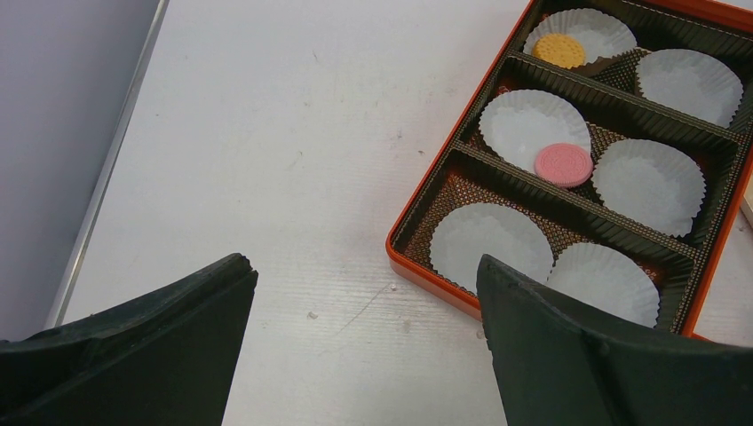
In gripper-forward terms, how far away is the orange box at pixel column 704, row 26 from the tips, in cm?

25.7 centimeters.

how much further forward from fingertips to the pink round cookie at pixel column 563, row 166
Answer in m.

0.158 meters.

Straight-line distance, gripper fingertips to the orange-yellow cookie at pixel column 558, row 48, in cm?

33.1 centimeters.

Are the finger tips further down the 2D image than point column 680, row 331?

No.

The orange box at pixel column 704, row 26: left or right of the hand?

Right.

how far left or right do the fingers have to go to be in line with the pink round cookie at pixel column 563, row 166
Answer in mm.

Right: 163 millimeters.

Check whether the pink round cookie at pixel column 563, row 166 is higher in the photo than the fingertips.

Yes.

